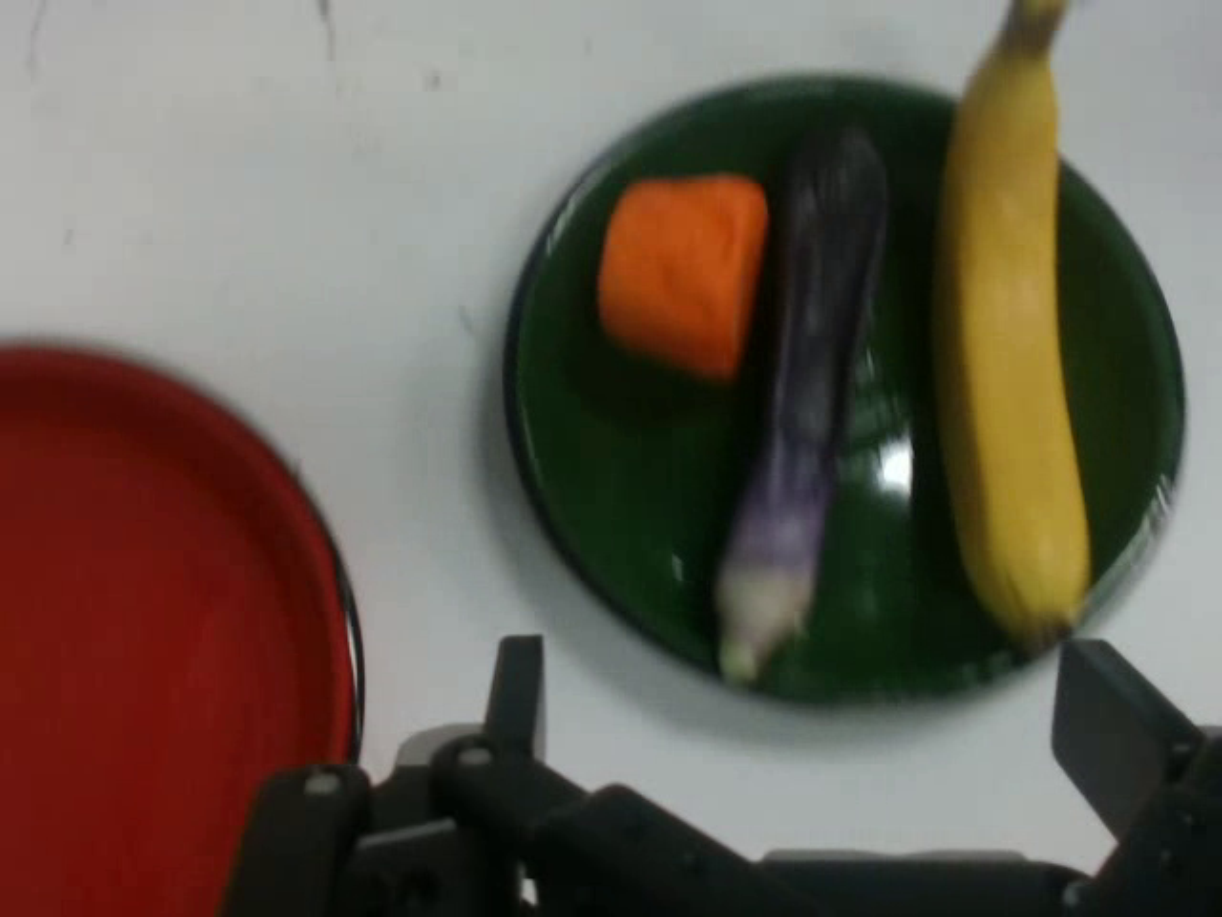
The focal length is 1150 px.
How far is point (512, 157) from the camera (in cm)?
44.4
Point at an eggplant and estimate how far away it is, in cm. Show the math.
Position in the image: (804, 402)
Edges: (753, 682), (848, 128)
Span in pixels = sqrt((848 - 753)**2 + (682 - 128)**2) = 562 px
Real span ~ 18.7 cm
Depth = focal length * real span / span in pixels = 1150 * 18.7 / 562 = 38.3 cm
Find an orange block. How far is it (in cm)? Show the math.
Position in the image: (684, 274)
Edges: (663, 364), (695, 176)
Span in pixels = sqrt((695 - 663)**2 + (364 - 176)**2) = 191 px
Real span ~ 6.4 cm
Depth = focal length * real span / span in pixels = 1150 * 6.4 / 191 = 38.5 cm
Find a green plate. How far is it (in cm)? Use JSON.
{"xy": [571, 480], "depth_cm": 37.9}
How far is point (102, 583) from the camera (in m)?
0.38
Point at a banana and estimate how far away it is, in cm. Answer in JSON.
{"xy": [1011, 363], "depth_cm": 35.5}
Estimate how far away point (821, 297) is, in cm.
37.0
